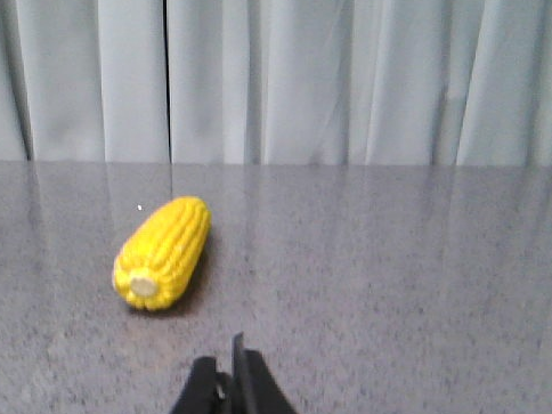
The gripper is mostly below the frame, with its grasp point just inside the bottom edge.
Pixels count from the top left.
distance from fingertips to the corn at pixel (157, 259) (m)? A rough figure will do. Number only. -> 0.25
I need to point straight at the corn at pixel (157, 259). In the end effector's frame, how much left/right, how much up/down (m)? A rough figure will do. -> left 0.04, then down 0.07
